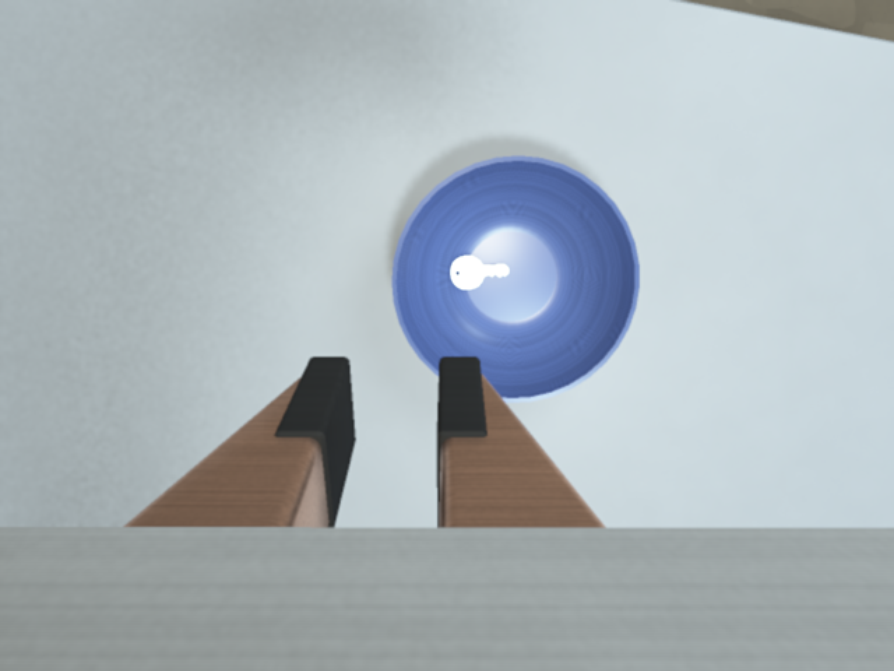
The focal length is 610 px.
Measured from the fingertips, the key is 0.331m away.
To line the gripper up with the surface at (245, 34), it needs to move 0.132m left.
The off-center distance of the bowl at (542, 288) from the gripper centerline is 0.078m right.
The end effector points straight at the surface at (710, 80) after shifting 0.188m right and 0.045m up.
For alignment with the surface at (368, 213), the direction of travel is left.
